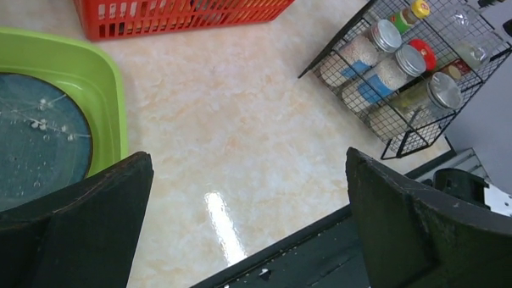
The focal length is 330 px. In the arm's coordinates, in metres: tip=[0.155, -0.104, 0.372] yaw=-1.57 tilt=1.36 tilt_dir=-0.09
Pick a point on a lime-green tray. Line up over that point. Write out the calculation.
Lime-green tray: pixel (72, 64)
Spot straight below the gripper: (140, 241)
Gap right in the picture: about -0.130 m
Gap up in the picture: about 0.216 m
Picture right, in the arm's axes = (cos(yaw), sin(yaw)) = (cos(-1.57), sin(-1.57)) = (0.001, -1.000)
Picture up, in the arm's axes = (-sin(yaw), cos(yaw)) = (1.000, 0.001)
Move = gap right * picture right + gap up * picture up = -0.130 * (0.001, -1.000) + 0.216 * (1.000, 0.001) = (0.216, 0.130) m
New position = tip + move = (0.155, -0.104) + (0.216, 0.130) = (0.371, 0.026) m
Length of the move = sqrt(0.216^2 + 0.130^2) = 0.252 m
Already lined up (within 0.02 m)? 0.252 >= 0.02, so no
